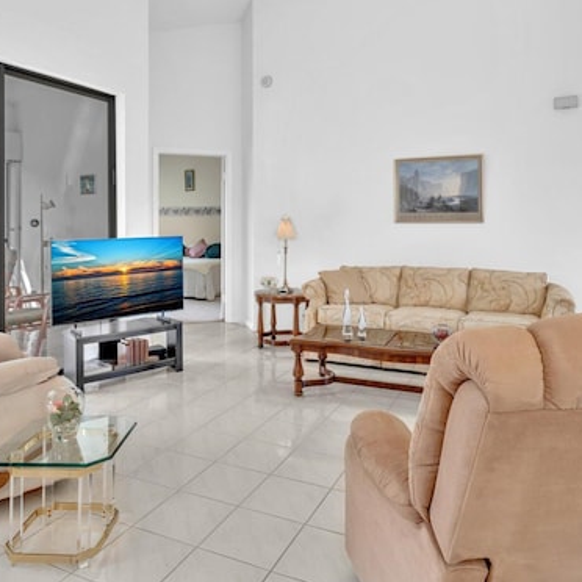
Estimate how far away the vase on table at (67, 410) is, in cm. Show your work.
Edge pixels: (64, 387), (64, 442)
Physical span ≈ 22.5 cm
Span in pixels = 442 − 387 = 55 px
Focal length ≈ 530 px
Depth = focal length × physical span ÷ span in pixels = 530 × 22.5 ÷ 55 = 216.8 cm
